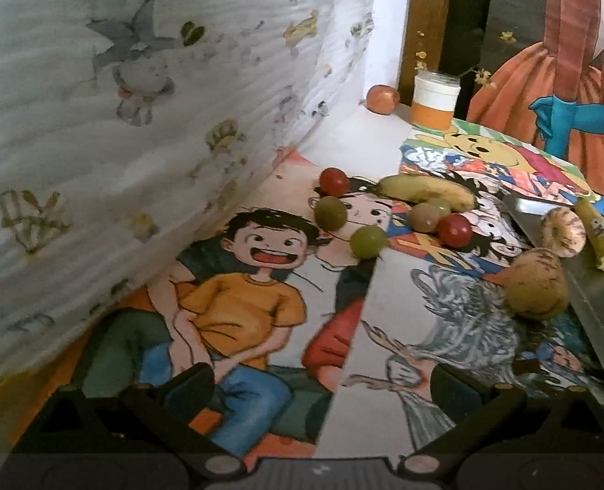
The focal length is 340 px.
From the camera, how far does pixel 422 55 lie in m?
0.522

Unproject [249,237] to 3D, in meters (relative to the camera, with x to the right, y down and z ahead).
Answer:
(-0.042, -0.006, 0.271)

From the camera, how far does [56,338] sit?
5.22 inches

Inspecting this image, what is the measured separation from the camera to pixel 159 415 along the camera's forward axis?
0.250ft

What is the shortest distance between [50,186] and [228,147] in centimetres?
13.1

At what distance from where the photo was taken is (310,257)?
10.21 inches

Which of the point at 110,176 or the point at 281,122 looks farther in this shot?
the point at 281,122

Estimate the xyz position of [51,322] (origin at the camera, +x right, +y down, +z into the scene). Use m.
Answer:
(-0.122, 0.033, 0.127)

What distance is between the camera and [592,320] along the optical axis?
213mm

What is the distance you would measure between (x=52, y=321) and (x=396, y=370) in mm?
186

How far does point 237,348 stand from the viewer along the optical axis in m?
0.186

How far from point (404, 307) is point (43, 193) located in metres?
0.213

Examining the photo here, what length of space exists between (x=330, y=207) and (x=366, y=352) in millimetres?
133

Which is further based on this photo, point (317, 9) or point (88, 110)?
point (317, 9)

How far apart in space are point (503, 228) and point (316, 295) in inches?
9.08

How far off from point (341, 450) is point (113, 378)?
0.416 ft

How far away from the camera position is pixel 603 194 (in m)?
0.699

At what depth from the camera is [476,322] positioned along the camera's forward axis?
0.208 metres

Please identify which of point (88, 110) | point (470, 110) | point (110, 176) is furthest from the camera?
point (470, 110)

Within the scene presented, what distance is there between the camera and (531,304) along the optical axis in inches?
7.69

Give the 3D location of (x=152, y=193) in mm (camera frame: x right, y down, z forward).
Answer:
(-80, -29, 169)

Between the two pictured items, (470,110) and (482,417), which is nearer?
(482,417)

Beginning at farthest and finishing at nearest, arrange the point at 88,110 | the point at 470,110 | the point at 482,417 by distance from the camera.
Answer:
1. the point at 470,110
2. the point at 88,110
3. the point at 482,417
